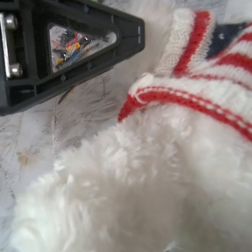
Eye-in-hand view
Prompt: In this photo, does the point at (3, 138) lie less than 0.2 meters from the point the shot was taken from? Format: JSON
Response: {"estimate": false}

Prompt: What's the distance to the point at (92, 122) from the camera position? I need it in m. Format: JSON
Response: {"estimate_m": 0.311}

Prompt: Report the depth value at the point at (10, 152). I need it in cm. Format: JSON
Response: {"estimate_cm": 36.7}

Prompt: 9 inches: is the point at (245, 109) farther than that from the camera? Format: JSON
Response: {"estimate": false}

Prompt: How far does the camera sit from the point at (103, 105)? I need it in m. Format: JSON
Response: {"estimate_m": 0.319}

